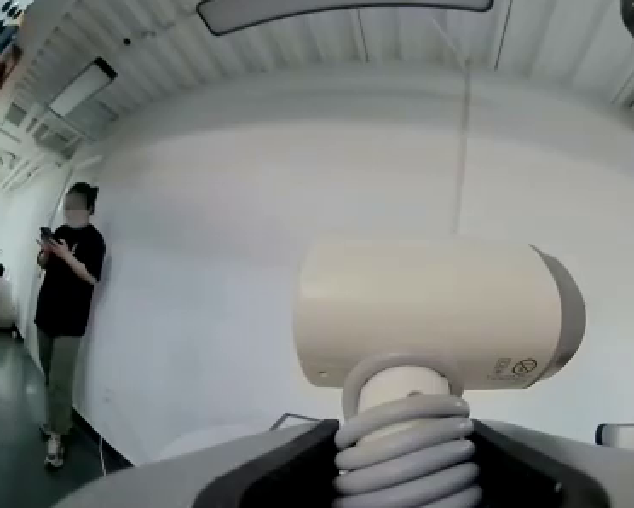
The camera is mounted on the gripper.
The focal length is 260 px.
the spot at (525, 116) depth: 92.8 centimetres.
deeper object, the spot at (614, 219) vs the spot at (396, 82): The spot at (396, 82).
the spot at (626, 253) depth: 56.5 centimetres.
the spot at (549, 96) range from camera: 91.9 centimetres.
